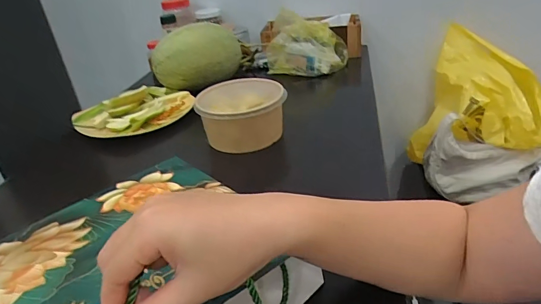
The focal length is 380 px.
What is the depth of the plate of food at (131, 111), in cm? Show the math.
Edges: (76, 131), (189, 92)
Real span ≈ 23.7 cm
Span in the image = √((189 - 76)² + (131 - 92)²) = 120 px
Distance = focal length · real span / span in the image = 380 · 23.7 / 120 = 75.0 cm
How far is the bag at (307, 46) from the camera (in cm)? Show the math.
Edges: (265, 49), (347, 49)
Real span ≈ 19.3 cm
Span in the image = 347 - 265 = 82 px
Distance = focal length · real span / span in the image = 380 · 19.3 / 82 = 89.4 cm
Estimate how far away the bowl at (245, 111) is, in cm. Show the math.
Edges: (193, 108), (282, 108)
Real span ≈ 14.8 cm
Span in the image = 282 - 193 = 89 px
Distance = focal length · real span / span in the image = 380 · 14.8 / 89 = 63.2 cm
